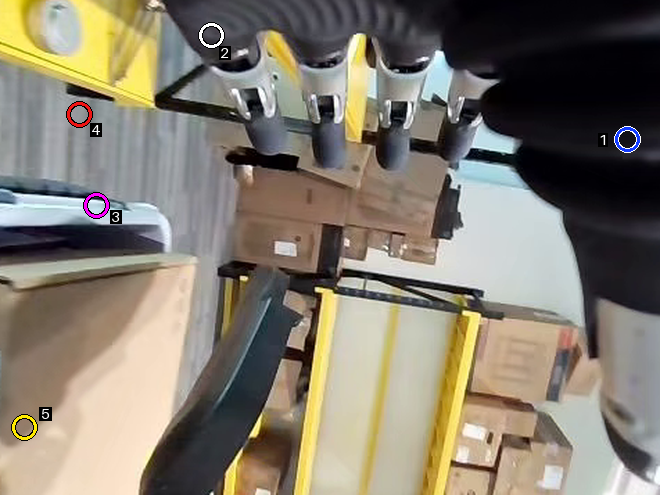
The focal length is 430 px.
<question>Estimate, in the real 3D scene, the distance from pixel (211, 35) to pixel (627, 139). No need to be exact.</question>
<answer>About 8 cm.</answer>
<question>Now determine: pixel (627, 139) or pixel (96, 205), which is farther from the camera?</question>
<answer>Pixel (96, 205).</answer>
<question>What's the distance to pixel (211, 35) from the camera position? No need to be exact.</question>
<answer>About 9 cm.</answer>
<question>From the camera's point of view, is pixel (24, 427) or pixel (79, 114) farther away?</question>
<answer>Pixel (79, 114).</answer>
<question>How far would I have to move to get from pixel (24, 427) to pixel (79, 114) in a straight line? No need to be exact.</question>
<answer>About 99 cm.</answer>
